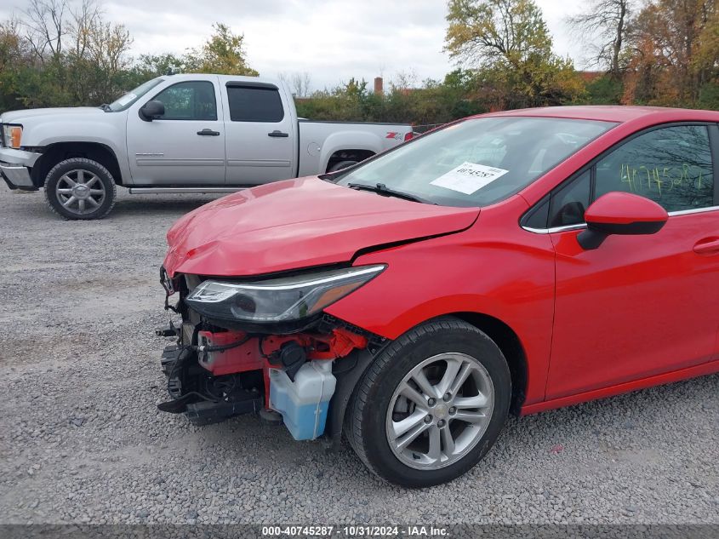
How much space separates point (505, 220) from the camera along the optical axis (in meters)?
2.60

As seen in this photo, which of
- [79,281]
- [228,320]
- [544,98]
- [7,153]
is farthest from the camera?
[544,98]

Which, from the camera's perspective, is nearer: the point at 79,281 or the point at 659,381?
the point at 659,381

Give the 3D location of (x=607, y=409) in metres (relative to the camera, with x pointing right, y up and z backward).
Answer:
(1.38, -0.78, -3.42)

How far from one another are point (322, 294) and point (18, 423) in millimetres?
1879

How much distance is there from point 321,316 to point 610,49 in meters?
35.2

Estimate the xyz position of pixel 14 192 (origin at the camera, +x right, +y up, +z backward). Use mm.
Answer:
(-6236, 1382, -11094)

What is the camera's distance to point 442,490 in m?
2.64

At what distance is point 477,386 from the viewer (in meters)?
2.64

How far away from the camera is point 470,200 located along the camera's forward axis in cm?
277

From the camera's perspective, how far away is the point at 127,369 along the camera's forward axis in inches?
147

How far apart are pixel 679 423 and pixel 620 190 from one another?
1.35 m

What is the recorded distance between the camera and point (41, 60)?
74.5 feet

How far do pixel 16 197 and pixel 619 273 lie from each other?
34.5 feet

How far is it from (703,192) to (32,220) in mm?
8118

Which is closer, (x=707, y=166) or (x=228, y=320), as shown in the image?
(x=228, y=320)

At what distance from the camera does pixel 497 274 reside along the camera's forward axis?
99.0 inches

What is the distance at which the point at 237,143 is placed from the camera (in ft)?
29.1

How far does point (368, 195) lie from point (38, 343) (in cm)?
255

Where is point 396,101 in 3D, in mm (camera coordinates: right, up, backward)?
(1409, 6456, -23672)

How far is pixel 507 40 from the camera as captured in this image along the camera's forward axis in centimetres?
3341

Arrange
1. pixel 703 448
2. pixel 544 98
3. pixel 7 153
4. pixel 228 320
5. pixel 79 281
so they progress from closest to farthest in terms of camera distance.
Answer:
pixel 228 320, pixel 703 448, pixel 79 281, pixel 7 153, pixel 544 98

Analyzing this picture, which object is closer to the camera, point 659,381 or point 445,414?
point 445,414
